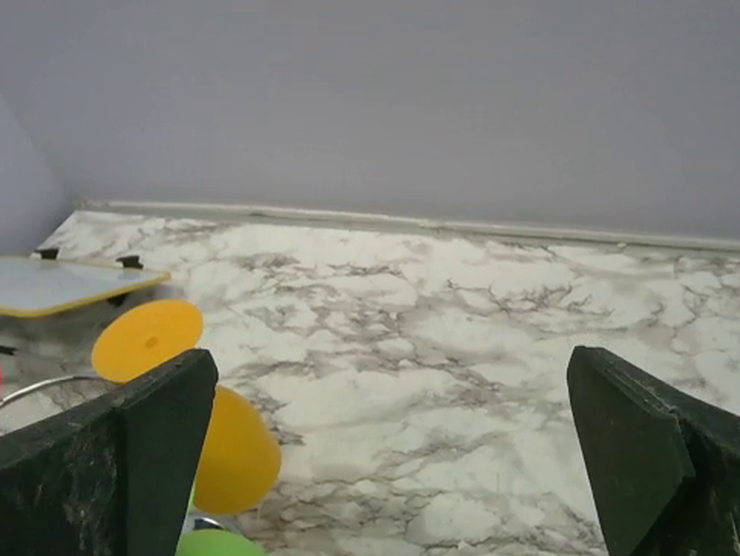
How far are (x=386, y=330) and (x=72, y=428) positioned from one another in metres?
0.607

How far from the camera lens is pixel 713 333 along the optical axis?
0.608 m

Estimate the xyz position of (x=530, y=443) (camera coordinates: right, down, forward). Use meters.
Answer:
(0.153, 0.158, 0.562)

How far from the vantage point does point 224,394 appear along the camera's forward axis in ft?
1.550

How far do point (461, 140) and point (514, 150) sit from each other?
65 millimetres

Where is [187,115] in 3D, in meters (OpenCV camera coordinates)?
(-0.247, -0.221, 0.845)

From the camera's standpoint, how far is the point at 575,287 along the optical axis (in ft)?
2.266

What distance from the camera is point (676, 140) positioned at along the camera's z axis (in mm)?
643

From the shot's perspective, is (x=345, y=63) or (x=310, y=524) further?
(x=345, y=63)

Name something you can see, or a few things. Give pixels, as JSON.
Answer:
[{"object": "orange glass", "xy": [147, 339]}]

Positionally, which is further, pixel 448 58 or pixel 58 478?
pixel 448 58

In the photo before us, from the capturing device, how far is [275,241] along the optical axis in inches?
33.76

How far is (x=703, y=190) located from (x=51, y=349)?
81.6cm

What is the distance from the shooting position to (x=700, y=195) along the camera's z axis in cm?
68.0

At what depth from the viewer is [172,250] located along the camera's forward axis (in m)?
0.886

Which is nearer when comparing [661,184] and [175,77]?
[661,184]

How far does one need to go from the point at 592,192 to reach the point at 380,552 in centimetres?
48.1

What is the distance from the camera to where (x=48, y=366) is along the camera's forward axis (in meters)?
0.760
